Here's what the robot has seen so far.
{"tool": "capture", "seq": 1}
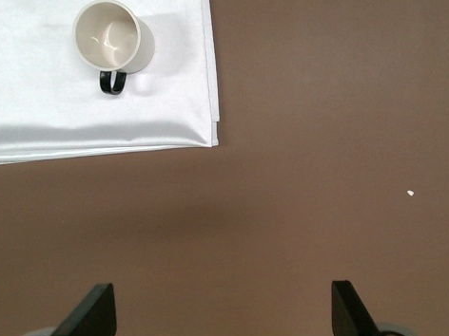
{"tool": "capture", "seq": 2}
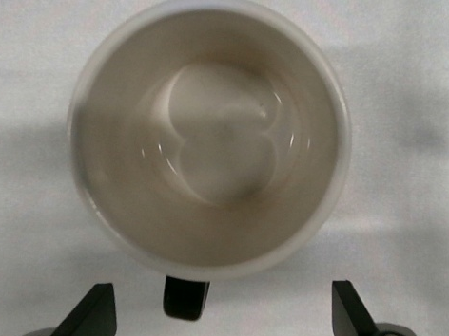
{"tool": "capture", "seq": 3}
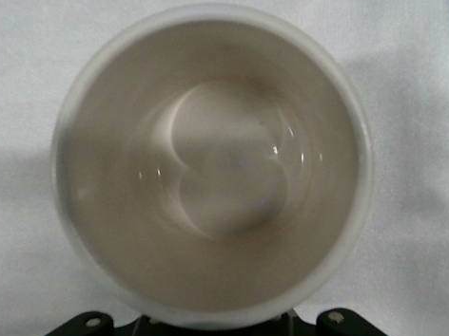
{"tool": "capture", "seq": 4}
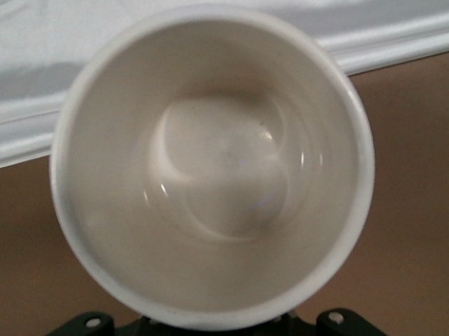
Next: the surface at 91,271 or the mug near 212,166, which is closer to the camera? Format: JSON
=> {"answer": "surface at 91,271"}
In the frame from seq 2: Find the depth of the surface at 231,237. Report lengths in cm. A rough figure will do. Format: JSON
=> {"answer_cm": 19}
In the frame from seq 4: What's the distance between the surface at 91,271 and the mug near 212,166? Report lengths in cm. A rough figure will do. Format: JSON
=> {"answer_cm": 8}
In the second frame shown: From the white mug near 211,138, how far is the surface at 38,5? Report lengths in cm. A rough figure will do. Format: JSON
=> {"answer_cm": 12}
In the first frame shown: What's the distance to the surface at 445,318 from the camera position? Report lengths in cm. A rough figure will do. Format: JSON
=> {"answer_cm": 60}
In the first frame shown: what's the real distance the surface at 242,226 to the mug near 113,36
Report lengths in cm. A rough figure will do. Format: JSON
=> {"answer_cm": 37}
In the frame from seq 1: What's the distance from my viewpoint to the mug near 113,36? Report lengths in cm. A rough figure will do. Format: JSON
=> {"answer_cm": 58}
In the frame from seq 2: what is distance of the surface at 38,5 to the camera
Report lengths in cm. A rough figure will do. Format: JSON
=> {"answer_cm": 20}
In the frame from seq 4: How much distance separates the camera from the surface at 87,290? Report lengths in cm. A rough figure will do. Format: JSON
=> {"answer_cm": 31}
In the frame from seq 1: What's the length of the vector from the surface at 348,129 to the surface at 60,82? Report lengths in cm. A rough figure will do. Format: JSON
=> {"answer_cm": 47}
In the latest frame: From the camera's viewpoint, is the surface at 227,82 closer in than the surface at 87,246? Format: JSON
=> {"answer": false}
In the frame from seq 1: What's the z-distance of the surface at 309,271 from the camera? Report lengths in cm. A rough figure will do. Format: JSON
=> {"answer_cm": 61}
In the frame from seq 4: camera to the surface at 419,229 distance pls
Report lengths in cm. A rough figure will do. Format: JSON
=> {"answer_cm": 27}
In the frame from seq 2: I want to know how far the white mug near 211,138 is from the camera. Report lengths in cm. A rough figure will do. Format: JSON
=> {"answer_cm": 20}
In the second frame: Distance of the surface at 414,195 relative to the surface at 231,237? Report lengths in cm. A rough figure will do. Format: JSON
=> {"answer_cm": 10}
